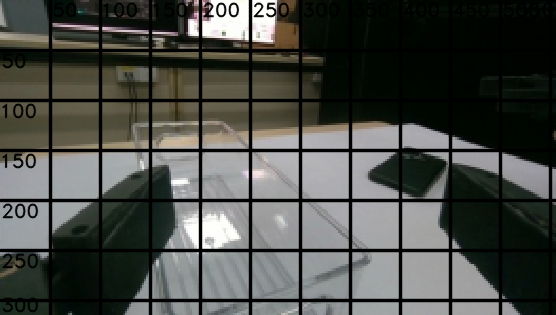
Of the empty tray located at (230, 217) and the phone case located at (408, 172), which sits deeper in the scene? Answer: The phone case
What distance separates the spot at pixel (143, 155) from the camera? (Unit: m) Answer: ~0.32 m
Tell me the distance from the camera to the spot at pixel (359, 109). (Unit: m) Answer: ~1.66 m
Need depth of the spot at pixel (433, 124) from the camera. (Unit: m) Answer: ~1.42 m
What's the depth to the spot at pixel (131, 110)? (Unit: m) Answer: ~1.39 m
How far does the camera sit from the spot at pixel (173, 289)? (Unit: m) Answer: ~0.21 m
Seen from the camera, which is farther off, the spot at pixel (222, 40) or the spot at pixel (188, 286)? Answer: The spot at pixel (222, 40)
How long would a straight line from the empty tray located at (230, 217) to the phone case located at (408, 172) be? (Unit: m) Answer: ~0.27 m
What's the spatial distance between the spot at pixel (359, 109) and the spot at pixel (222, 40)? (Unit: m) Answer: ~0.98 m
